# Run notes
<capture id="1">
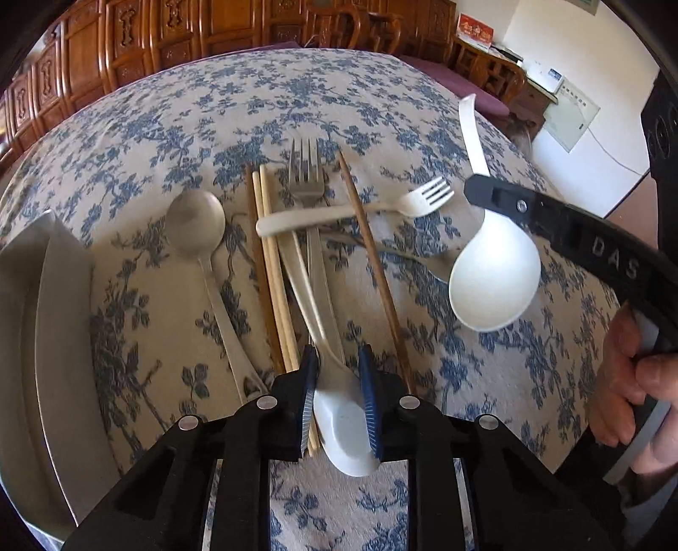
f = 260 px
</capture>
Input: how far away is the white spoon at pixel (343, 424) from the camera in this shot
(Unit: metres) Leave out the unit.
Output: 0.11
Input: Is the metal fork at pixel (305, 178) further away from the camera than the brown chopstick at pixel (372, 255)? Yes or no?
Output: Yes.
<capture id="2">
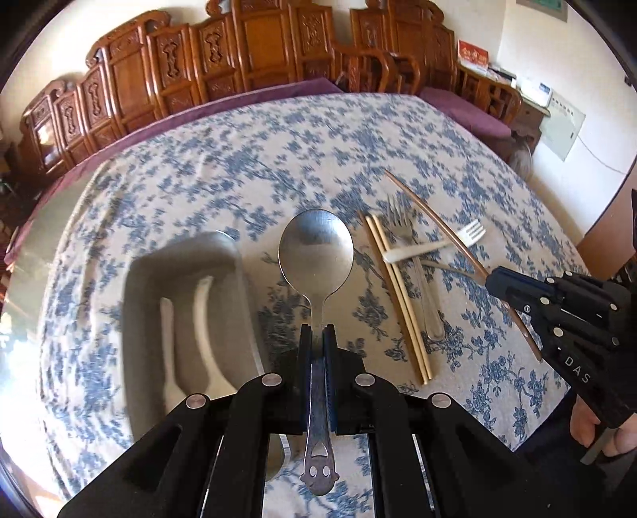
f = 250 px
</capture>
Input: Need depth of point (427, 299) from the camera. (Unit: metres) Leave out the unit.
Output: 0.23
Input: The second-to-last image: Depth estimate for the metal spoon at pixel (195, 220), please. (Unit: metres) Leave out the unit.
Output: 0.16
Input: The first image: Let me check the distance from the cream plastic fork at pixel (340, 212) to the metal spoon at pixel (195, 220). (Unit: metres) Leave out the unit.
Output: 0.10
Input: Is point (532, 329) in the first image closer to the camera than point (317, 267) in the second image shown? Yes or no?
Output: No.
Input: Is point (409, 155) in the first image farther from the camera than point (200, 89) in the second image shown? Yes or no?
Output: No.
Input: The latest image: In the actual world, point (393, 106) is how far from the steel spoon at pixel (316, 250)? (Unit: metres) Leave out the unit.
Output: 0.60
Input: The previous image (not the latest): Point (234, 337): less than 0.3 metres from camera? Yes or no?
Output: Yes.
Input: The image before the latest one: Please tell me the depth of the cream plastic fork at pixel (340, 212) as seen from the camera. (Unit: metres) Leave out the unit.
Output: 0.16
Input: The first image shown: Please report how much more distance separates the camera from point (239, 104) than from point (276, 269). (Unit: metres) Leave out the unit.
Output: 0.09
